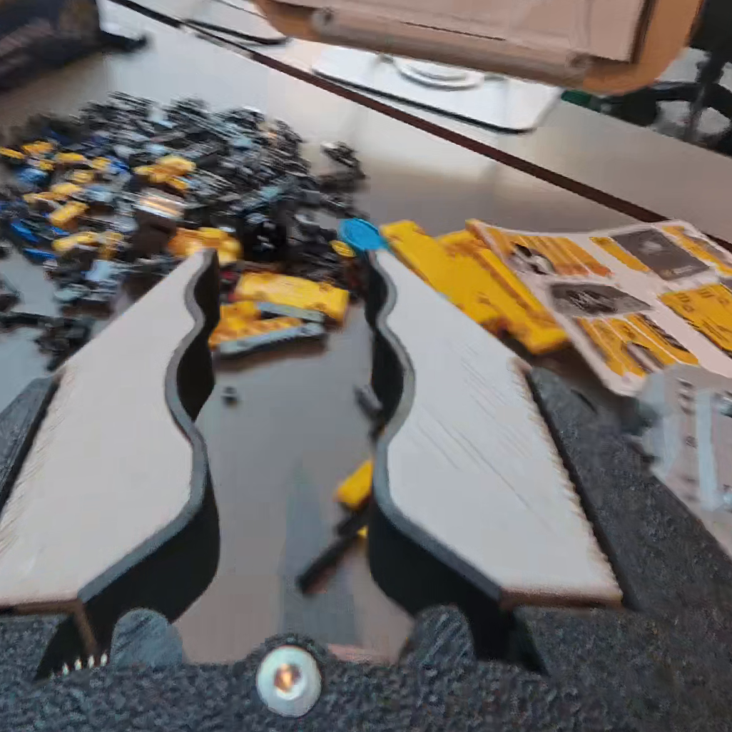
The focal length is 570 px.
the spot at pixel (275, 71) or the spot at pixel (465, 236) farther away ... the spot at pixel (275, 71)
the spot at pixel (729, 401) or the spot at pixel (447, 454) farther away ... the spot at pixel (729, 401)
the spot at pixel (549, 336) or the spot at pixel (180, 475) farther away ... the spot at pixel (549, 336)
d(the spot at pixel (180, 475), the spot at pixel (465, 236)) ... 29 centimeters
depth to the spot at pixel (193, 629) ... 19 centimeters
